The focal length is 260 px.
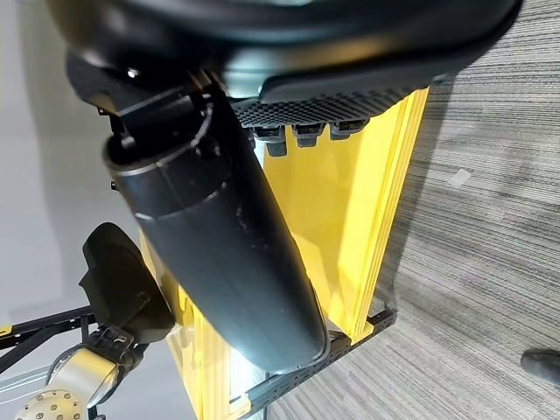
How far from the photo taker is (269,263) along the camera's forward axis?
69mm

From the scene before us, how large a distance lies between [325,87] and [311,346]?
0.265 feet

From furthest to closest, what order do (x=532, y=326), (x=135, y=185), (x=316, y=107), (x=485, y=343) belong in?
1. (x=485, y=343)
2. (x=532, y=326)
3. (x=316, y=107)
4. (x=135, y=185)

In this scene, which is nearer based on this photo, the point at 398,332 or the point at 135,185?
the point at 135,185

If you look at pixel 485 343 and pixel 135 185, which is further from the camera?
pixel 485 343

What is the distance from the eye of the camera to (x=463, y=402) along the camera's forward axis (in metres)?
0.625

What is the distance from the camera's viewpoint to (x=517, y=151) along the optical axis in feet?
1.577

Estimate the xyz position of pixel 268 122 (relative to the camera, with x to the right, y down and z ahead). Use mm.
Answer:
(-4, -33, 90)

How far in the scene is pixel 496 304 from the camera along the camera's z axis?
0.543 m

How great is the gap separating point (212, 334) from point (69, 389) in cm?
16.4

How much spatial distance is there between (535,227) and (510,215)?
4.2 cm

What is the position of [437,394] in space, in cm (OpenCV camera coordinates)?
(40.9, 45.4, 67.6)

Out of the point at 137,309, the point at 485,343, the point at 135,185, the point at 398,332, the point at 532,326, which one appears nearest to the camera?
the point at 135,185

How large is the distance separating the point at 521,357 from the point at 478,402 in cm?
16.6

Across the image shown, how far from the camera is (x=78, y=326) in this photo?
0.641 meters

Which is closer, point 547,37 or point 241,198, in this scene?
point 241,198

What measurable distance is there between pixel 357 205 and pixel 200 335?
0.390 metres

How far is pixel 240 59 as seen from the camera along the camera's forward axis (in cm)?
5.2

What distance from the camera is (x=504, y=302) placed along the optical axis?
53.2 centimetres

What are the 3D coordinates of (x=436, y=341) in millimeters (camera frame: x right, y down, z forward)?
(393, 310, 659)

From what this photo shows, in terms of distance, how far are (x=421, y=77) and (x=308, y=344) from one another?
8.3 centimetres

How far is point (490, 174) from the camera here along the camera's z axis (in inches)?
20.42

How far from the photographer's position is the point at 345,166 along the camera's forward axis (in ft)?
1.902
